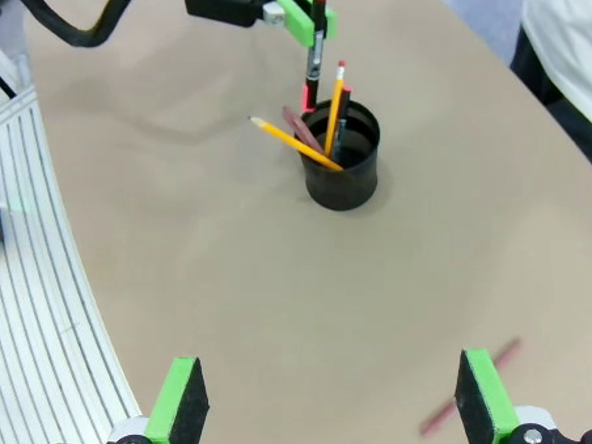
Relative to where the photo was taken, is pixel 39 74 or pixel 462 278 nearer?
pixel 462 278

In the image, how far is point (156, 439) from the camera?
0.342 feet

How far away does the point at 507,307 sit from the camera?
18.23 inches

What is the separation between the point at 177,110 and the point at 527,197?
452 mm

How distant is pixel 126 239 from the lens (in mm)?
552

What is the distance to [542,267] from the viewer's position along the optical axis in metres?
0.47

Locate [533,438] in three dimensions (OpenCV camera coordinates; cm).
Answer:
(5.0, 4.6, 8.5)

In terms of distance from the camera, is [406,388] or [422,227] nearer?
[406,388]

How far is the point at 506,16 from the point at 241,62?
165.2 centimetres

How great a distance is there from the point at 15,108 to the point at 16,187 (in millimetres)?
200

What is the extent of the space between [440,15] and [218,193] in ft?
1.31

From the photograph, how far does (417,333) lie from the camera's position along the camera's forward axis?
0.47m

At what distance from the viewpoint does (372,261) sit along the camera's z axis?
0.50m

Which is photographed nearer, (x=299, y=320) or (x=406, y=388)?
(x=406, y=388)

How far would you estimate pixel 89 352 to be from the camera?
64.4 centimetres

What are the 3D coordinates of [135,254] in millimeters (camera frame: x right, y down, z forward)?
(-190, 38, 542)

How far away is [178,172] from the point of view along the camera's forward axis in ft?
1.89
